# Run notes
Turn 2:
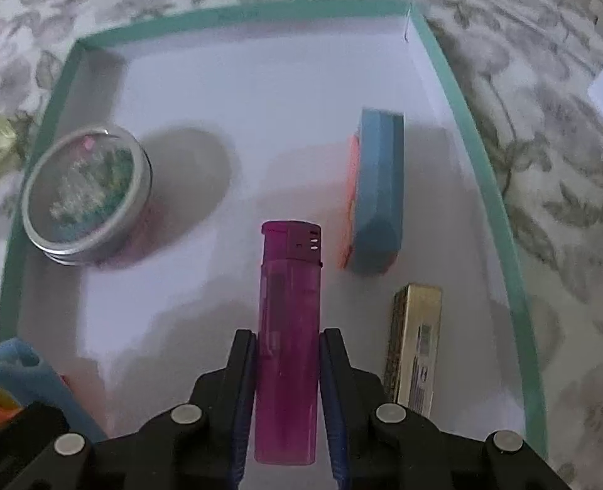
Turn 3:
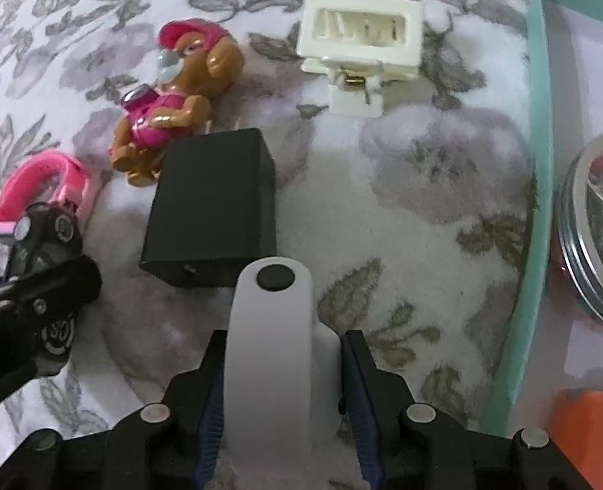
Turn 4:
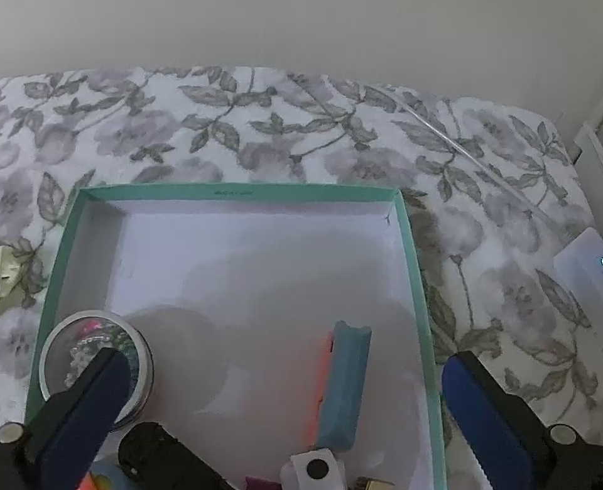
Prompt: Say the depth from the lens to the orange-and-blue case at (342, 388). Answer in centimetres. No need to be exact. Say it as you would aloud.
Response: Eighteen centimetres

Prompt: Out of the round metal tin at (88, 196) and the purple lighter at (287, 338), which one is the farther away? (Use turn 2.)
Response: The round metal tin

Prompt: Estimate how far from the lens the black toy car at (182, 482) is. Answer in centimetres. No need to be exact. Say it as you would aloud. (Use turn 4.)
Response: Sixteen centimetres

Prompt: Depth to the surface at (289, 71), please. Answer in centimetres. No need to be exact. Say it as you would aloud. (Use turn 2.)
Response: Twenty-two centimetres

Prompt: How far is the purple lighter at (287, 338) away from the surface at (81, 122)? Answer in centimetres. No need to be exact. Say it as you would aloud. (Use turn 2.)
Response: Twenty centimetres

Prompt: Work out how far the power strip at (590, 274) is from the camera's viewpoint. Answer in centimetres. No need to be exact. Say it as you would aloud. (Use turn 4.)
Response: Twenty-five centimetres

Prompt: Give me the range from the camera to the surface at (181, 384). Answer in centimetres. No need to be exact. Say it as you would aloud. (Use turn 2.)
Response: Fifteen centimetres

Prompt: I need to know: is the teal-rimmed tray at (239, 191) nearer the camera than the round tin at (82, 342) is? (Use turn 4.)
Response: No

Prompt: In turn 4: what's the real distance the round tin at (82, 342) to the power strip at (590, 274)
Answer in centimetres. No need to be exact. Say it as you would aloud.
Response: Thirty-seven centimetres

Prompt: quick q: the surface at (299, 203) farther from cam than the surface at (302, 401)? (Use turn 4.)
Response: Yes

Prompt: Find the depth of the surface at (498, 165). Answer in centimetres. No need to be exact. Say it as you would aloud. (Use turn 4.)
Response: Thirty-three centimetres

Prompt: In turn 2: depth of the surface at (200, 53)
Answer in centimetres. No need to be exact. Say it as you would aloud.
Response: Twenty-three centimetres

